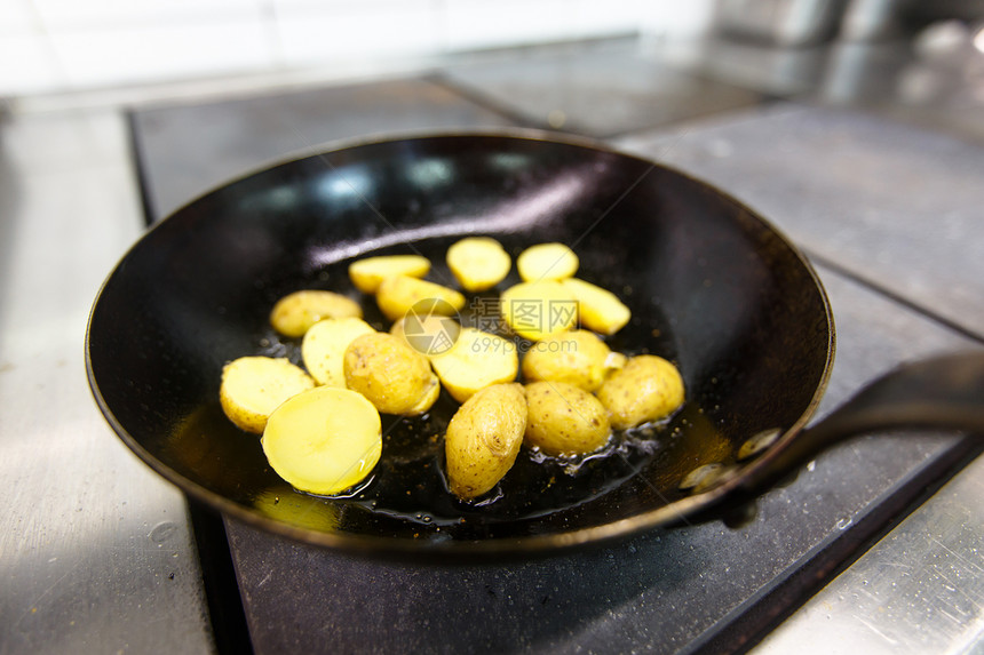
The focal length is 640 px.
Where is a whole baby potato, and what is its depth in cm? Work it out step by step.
Position in the image: (484, 439)
Endpoints: (458, 496), (510, 383)
Apparent size = sqrt((510 - 458)**2 + (496 - 383)**2) = 124 px
Physical size ~ 5.1 cm
Distance from the camera = focal length * physical size / apparent size = 640 * 5.1 / 124 = 26.3 cm
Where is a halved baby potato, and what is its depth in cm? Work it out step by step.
Position in the image: (324, 440)
Endpoints: (263, 452), (381, 429)
Apparent size = sqrt((381 - 263)**2 + (452 - 429)**2) = 120 px
Physical size ~ 4.9 cm
Distance from the camera = focal length * physical size / apparent size = 640 * 4.9 / 120 = 26.1 cm
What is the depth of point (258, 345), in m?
0.336
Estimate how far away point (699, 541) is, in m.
0.265
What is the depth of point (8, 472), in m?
0.288
